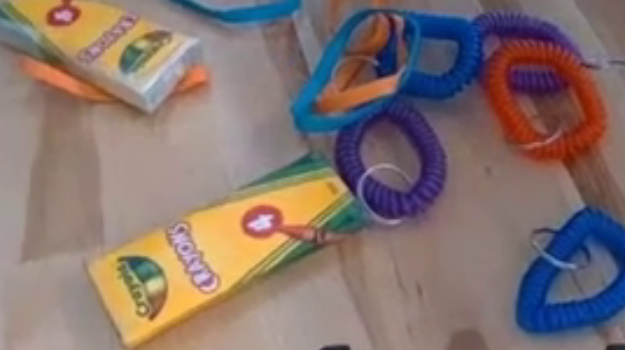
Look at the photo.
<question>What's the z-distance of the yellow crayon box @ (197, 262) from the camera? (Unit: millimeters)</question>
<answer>Looks like 268mm.</answer>
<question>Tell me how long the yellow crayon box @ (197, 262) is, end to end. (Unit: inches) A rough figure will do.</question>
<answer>Around 4in long.</answer>
